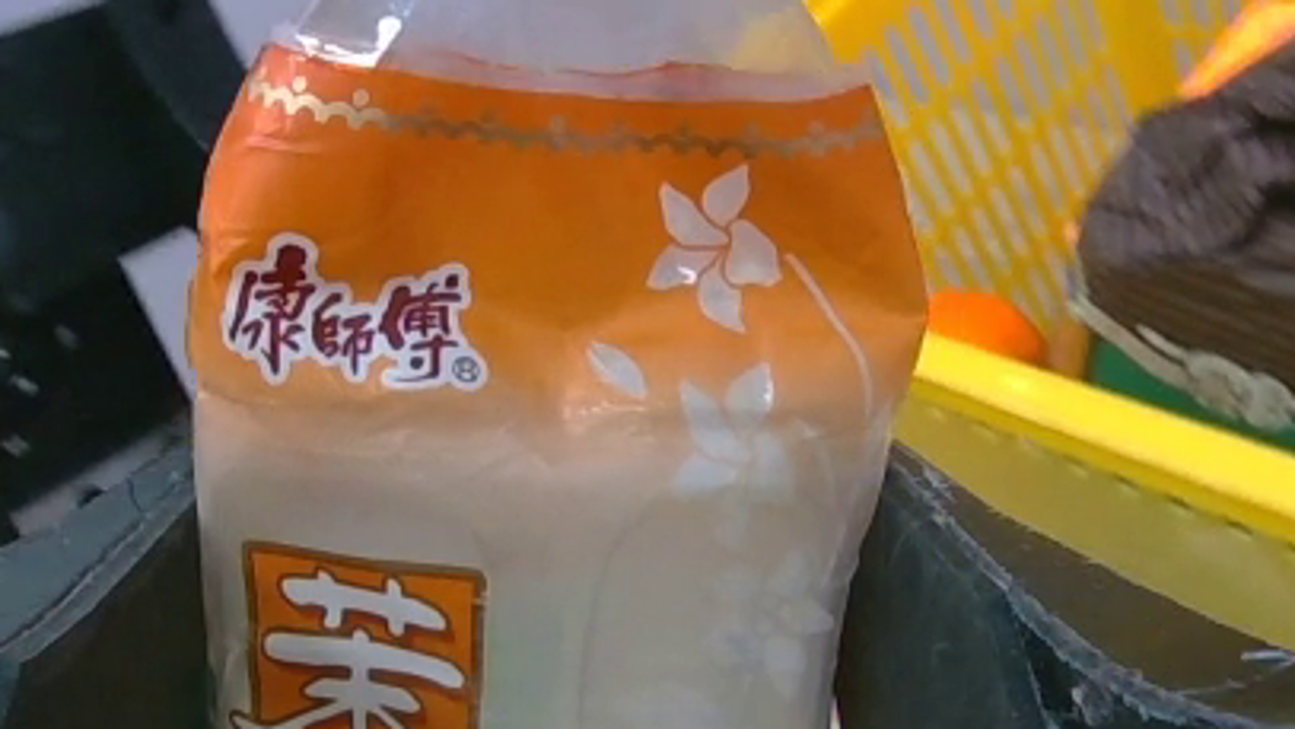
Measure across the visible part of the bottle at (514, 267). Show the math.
Real span ≈ 6.1 cm
Edges: (198, 267), (917, 267)
Span in the image = 917 - 198 = 719 px
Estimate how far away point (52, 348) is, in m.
0.237
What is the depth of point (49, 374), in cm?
23.7
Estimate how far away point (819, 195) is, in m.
0.103
